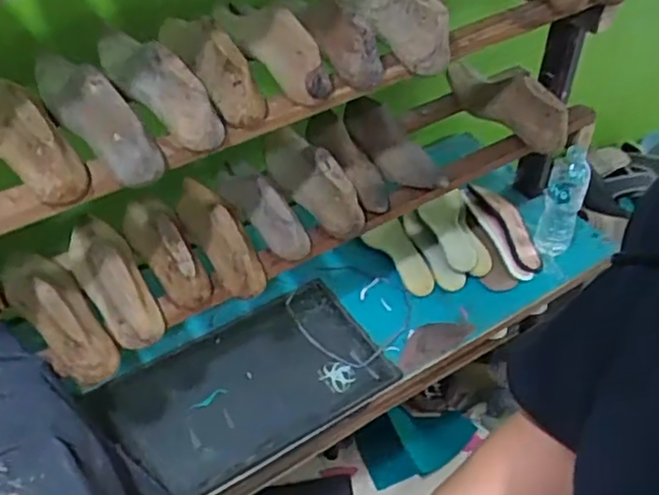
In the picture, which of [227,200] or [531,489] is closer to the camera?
[531,489]

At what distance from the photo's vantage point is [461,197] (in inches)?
49.96

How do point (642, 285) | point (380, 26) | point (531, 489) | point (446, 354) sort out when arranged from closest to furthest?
point (642, 285)
point (531, 489)
point (380, 26)
point (446, 354)

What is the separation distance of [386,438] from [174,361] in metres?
0.685

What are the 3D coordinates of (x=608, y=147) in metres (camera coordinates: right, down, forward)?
(0.773, -0.277, 1.859)

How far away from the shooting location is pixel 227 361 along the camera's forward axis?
43.01 inches

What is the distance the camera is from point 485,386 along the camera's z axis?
1807 mm

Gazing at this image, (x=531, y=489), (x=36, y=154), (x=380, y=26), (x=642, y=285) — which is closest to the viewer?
(x=642, y=285)

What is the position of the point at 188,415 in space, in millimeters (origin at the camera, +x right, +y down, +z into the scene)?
(-215, 256, 1022)

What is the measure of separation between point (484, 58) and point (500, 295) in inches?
15.95

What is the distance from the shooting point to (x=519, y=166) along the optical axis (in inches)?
50.69

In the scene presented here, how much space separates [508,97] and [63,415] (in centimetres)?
75.7

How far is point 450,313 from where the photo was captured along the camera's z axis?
1166mm

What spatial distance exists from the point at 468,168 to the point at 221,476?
585 millimetres

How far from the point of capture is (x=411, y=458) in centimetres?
159.0

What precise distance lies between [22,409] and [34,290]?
14.8 centimetres

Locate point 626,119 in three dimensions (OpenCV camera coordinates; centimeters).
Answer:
(77.2, -33.2, 174.5)

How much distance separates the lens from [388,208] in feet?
3.230

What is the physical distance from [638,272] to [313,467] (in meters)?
1.405

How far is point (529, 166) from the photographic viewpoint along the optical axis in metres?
1.299

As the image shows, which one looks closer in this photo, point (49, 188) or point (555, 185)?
point (49, 188)

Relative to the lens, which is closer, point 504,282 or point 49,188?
point 49,188

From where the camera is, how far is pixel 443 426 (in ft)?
5.247
